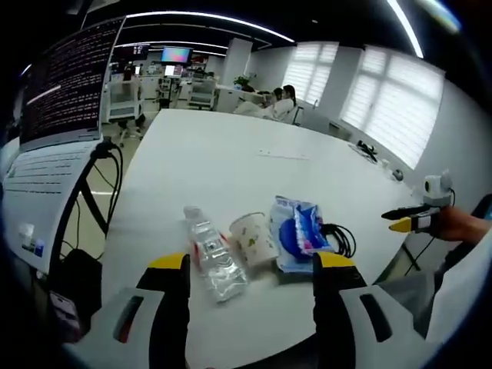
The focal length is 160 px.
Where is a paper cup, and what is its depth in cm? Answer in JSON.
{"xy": [250, 231], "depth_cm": 25.4}
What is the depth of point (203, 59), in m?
5.096
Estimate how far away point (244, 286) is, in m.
0.225
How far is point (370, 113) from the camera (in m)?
2.036
